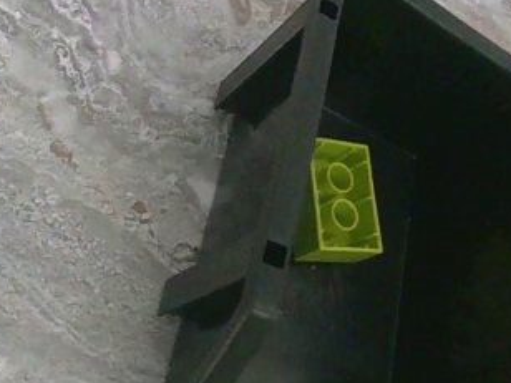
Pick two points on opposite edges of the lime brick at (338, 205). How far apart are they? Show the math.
Real size ≈ 5.0 cm
Edges: (338, 140), (338, 262)
Size in pixels = 262 - 140 = 122 px
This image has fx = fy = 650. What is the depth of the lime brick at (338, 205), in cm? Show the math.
Depth = focal length · real size / size in pixels = 650 · 5.0 / 122 = 26.6 cm
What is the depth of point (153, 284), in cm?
24.0
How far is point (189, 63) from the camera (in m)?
0.275
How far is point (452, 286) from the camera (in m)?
0.273
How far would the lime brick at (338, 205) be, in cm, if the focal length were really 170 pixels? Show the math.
Depth = focal length · real size / size in pixels = 170 · 5.0 / 122 = 7.0 cm
